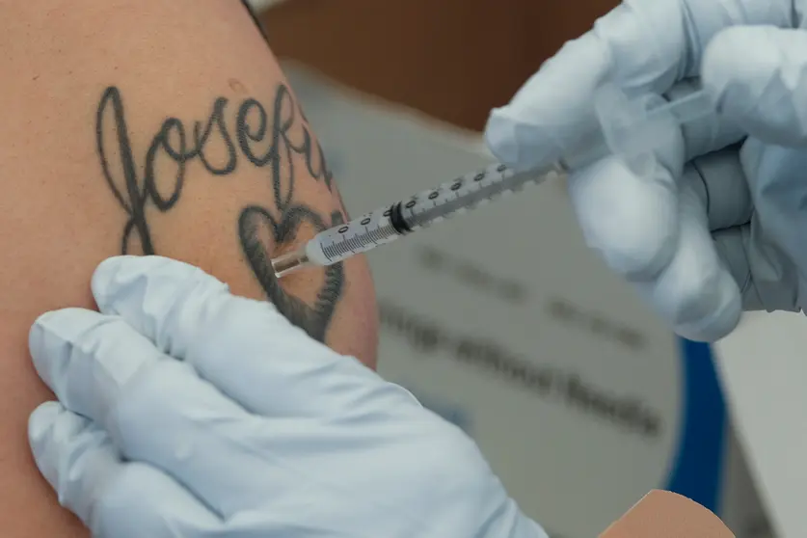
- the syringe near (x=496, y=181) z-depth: 30 cm.
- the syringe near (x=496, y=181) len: 12 cm.
